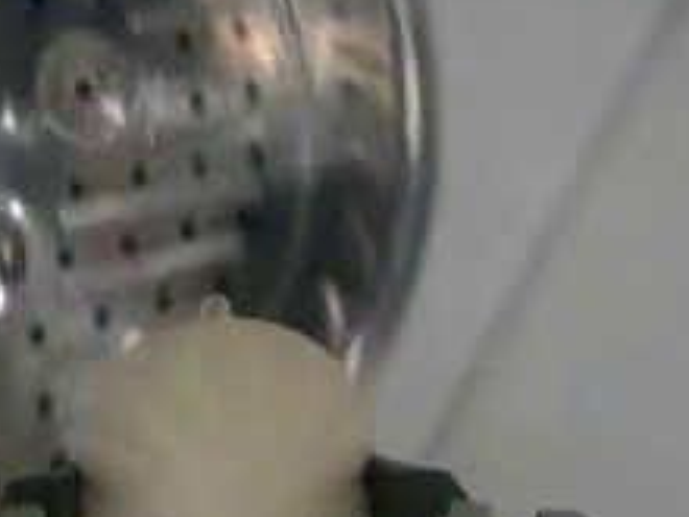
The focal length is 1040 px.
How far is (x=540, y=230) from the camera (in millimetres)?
684

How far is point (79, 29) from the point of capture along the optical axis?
0.354 m

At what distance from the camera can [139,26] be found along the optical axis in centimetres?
36.7

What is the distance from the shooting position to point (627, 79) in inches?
28.98

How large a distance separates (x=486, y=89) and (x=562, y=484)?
0.246 m

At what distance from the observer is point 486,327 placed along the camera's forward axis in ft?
2.148

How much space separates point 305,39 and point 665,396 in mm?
288

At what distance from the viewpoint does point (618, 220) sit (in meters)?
0.667

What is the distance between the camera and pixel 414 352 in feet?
2.039

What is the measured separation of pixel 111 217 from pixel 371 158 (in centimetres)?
9.4

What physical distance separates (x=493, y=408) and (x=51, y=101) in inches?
14.37

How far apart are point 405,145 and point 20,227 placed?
0.134 metres

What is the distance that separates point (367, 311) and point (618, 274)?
1.113 feet

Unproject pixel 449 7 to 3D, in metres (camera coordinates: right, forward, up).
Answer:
(0.061, 0.648, 0.153)

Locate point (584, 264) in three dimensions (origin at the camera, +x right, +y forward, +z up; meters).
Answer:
(0.142, 0.660, -0.004)

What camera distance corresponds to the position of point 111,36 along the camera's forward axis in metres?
0.361

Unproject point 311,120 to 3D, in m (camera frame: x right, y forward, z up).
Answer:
(-0.014, 0.387, 0.051)

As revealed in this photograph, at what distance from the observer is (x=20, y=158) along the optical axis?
0.342m
